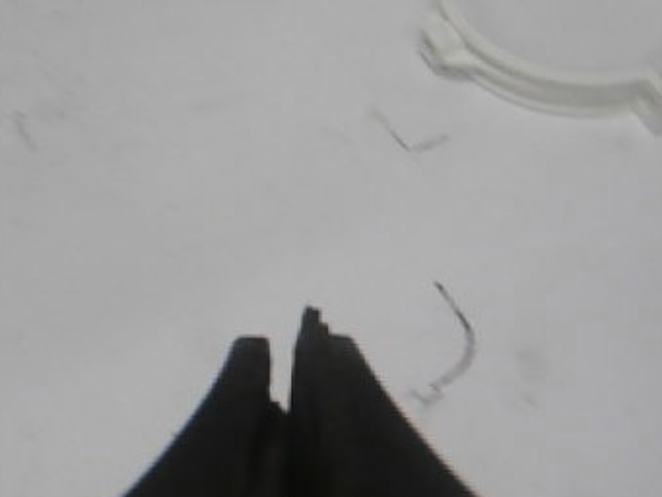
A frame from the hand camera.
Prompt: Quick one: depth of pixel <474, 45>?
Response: About 15.9 inches from the camera.

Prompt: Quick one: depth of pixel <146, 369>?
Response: About 13.4 inches from the camera.

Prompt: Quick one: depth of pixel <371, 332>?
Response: About 13.7 inches from the camera.

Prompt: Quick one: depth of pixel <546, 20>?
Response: About 17.0 inches from the camera.

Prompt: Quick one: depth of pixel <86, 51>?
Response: About 16.6 inches from the camera.

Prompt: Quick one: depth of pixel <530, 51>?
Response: About 16.6 inches from the camera.

